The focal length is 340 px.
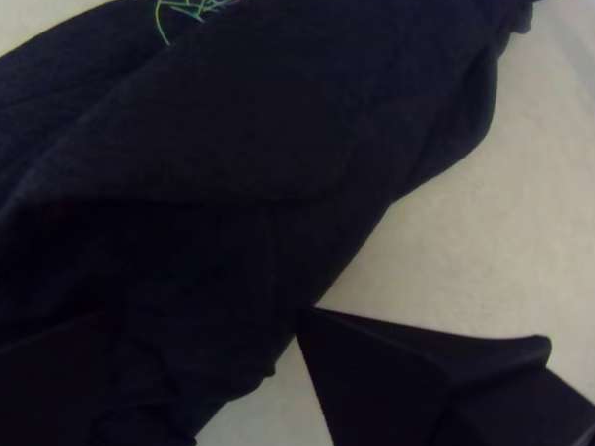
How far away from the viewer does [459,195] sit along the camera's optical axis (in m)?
0.161

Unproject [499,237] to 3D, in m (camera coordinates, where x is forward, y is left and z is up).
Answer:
(0.164, -0.114, -0.007)

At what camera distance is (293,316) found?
125 mm

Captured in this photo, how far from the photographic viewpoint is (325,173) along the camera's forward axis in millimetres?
117

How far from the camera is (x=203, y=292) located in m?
0.108

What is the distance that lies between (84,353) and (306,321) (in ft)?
0.222

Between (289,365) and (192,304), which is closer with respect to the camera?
(192,304)

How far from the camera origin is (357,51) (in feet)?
0.391

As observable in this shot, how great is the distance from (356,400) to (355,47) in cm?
11.8

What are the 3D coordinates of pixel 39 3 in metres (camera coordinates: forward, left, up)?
(0.132, 0.148, 0.143)

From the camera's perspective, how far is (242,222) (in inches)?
4.36

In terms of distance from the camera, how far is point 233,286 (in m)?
0.112

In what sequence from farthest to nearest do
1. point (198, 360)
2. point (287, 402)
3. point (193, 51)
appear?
point (287, 402) > point (198, 360) > point (193, 51)

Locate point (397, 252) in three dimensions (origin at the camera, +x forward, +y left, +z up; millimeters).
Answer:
(150, -46, -13)

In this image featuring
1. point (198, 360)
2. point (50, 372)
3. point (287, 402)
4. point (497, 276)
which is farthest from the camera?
point (497, 276)

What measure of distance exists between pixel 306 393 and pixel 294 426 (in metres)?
0.017

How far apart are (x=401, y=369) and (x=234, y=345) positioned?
0.222 feet

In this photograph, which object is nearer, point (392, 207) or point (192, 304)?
point (192, 304)

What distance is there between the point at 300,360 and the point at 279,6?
0.138 metres

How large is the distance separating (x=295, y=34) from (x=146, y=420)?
0.507 ft

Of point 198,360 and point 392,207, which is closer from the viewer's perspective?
point 198,360

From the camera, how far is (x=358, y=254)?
0.146m

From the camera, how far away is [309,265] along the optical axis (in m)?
0.126
